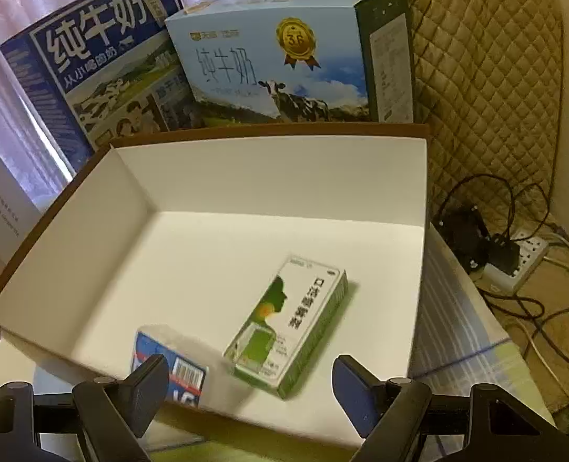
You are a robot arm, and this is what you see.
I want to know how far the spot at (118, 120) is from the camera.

44.6 centimetres or so.

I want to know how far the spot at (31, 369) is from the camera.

34.8 centimetres or so.

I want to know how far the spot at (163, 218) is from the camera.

47.0 centimetres or so.

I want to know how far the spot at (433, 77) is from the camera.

53.6 centimetres or so.

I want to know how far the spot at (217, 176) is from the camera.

40.7 centimetres or so.

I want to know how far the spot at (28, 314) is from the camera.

31.2 centimetres or so.

